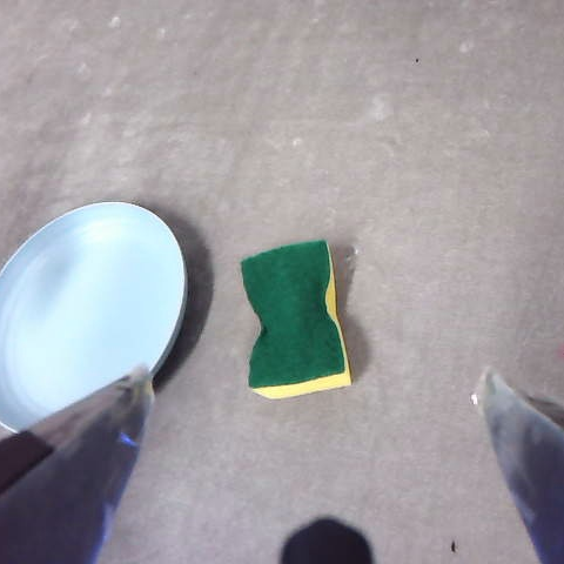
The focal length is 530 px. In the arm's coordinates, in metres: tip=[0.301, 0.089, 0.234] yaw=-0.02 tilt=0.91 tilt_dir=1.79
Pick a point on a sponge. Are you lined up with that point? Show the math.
Sponge: pixel (300, 357)
Going straight down, the gripper lands at: (417, 494)
Error right in the picture ≈ -0.065 m
Error up in the picture ≈ 0.080 m
Picture right, in the arm's axes = (cos(yaw), sin(yaw)) = (cos(-0.02), sin(-0.02)) = (1.000, -0.020)
Picture up, in the arm's axes = (-sin(yaw), cos(yaw)) = (0.020, 1.000)
Move = error right * picture right + error up * picture up = -0.065 * (1.000, -0.020) + 0.080 * (0.020, 1.000) = (-0.063, 0.081) m
Goal = tip + move = (0.301, 0.089) + (-0.063, 0.081) = (0.238, 0.170) m
Length of the move = sqrt((-0.063)^2 + 0.081^2) = 0.103 m
Lined up (within 0.02 m)? 0.103 >= 0.02, so no
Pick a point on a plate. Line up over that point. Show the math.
Plate: pixel (82, 308)
Going straight down, the gripper lands at: (417, 494)
Error right in the picture ≈ -0.271 m
Error up in the picture ≈ 0.154 m
Picture right, in the arm's axes = (cos(yaw), sin(yaw)) = (cos(-0.02), sin(-0.02)) = (1.000, -0.020)
Picture up, in the arm's axes = (-sin(yaw), cos(yaw)) = (0.020, 1.000)
Move = error right * picture right + error up * picture up = -0.271 * (1.000, -0.020) + 0.154 * (0.020, 1.000) = (-0.268, 0.159) m
Goal = tip + move = (0.301, 0.089) + (-0.268, 0.159) = (0.033, 0.248) m
Length of the move = sqrt((-0.268)^2 + 0.159^2) = 0.312 m
Lined up before moving (within 0.02 m)? 0.312 >= 0.02, so no
